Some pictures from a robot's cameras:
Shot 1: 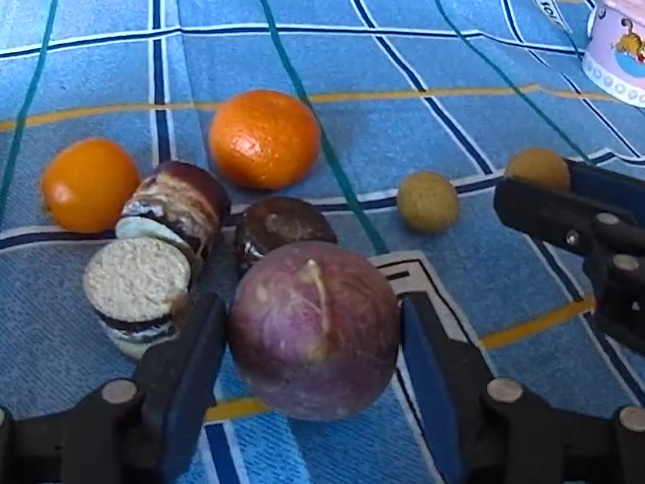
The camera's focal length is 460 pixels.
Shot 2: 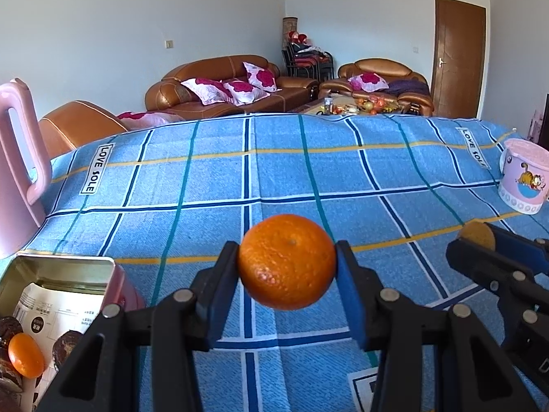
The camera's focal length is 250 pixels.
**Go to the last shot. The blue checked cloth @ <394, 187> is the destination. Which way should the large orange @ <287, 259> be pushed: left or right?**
Right.

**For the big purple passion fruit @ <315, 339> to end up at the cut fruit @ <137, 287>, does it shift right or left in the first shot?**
Left.

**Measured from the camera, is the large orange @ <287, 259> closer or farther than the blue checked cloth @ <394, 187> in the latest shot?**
Closer.

